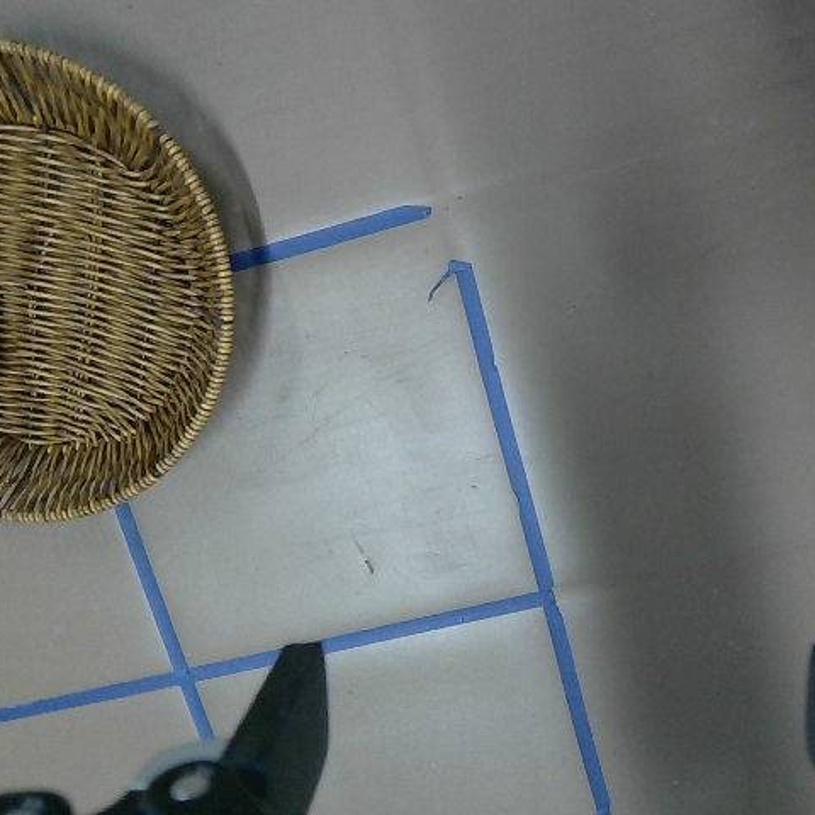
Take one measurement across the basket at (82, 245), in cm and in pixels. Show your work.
True span ≈ 22.8 cm
Opposite edges: (85, 70), (85, 513)
Apparent span = 513 - 70 = 443 px
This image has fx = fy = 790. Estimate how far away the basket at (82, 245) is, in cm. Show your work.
Distance = focal length * true span / apparent span = 790 * 22.8 / 443 = 40.7 cm
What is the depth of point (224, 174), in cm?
42.7
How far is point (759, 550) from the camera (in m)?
0.456
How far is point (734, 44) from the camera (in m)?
0.401
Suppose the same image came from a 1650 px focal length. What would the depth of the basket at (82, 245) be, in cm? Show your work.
Distance = focal length * true span / apparent span = 1650 * 22.8 / 443 = 84.9 cm
